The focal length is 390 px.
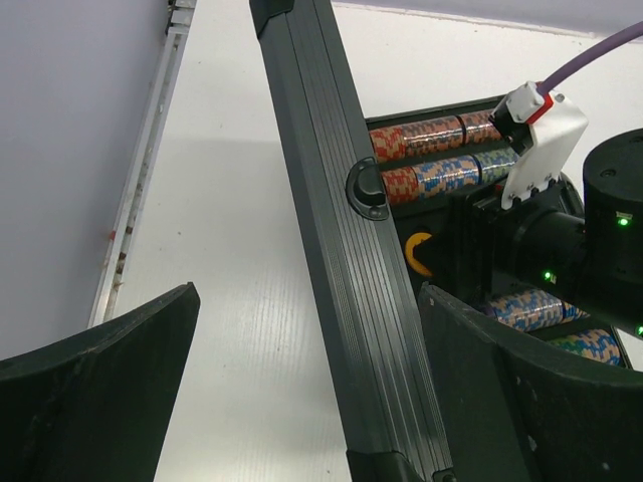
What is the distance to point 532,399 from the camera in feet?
0.227

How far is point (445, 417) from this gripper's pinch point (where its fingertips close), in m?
0.062

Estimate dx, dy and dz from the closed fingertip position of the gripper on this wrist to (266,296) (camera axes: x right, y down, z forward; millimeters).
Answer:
(-58, 38, 294)

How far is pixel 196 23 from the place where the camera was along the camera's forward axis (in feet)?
1.804

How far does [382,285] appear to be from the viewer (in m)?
0.193

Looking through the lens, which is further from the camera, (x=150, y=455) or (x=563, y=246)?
(x=563, y=246)

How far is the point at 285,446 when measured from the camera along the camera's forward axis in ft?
1.312

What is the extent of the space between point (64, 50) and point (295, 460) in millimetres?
475

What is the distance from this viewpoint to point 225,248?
45.8 cm

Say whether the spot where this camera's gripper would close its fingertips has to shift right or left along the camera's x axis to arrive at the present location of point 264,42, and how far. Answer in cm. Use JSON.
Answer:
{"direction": "left", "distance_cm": 3.1}

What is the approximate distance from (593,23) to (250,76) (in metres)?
0.490

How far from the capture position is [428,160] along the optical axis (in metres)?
0.440

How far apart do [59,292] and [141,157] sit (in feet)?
0.649

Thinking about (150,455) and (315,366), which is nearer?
(150,455)

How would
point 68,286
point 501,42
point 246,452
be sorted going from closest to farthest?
point 246,452 → point 68,286 → point 501,42

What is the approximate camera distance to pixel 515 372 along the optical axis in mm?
75

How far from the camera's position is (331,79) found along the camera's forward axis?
0.736 feet

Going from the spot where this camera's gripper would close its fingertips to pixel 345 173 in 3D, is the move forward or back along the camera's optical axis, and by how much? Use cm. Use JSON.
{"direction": "forward", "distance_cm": 5.9}

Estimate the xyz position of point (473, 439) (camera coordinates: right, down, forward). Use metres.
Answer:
(0.037, 0.048, 0.098)

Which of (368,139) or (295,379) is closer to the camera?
(368,139)

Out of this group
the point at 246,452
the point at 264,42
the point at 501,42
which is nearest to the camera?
the point at 264,42

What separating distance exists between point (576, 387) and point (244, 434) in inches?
15.87

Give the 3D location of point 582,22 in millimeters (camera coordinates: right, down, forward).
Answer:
(367, -318, 554)

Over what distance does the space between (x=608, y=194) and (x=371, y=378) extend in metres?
0.147

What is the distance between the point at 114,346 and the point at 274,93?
0.183m

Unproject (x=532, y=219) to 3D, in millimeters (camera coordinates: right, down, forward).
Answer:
(149, -19, 278)

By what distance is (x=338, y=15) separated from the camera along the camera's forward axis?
55.7 centimetres
